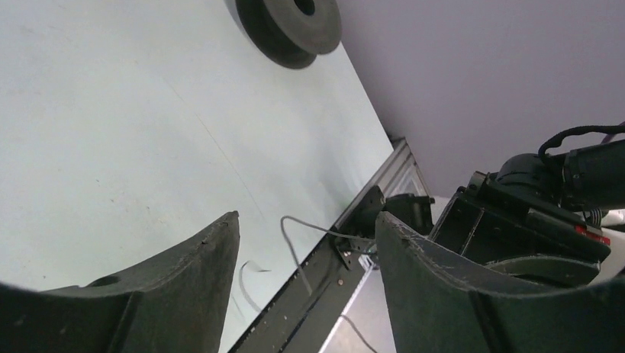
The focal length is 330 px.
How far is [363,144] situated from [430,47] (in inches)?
10.11

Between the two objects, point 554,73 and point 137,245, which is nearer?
point 137,245

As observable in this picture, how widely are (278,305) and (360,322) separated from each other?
19.7 centimetres

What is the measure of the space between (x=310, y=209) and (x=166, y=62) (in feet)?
1.037

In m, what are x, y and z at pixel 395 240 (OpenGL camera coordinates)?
(0.029, -0.022, -0.113)

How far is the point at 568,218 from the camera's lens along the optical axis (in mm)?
225

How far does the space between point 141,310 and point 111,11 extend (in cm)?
46.2

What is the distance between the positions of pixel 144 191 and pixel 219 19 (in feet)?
0.989

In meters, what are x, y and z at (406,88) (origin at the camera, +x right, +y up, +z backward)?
(0.227, 0.212, -0.791)

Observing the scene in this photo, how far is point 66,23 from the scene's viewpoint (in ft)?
1.192

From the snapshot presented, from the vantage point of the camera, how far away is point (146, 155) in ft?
1.300

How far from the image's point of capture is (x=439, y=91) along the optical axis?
75.4 centimetres

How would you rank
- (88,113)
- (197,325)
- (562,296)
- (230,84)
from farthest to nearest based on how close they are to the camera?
(230,84) → (88,113) → (197,325) → (562,296)

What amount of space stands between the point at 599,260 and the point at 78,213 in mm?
447

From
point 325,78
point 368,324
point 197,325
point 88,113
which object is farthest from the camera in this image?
point 325,78

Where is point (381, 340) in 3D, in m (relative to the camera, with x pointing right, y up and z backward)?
(0.133, -0.316, -0.631)

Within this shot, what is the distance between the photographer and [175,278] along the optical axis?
0.077 meters

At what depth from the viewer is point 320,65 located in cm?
67.6

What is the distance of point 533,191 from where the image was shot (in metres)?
0.273

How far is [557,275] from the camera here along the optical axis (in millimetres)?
211

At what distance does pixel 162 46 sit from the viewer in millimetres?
440

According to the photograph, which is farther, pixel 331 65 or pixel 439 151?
pixel 439 151

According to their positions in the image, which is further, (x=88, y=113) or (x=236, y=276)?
(x=236, y=276)
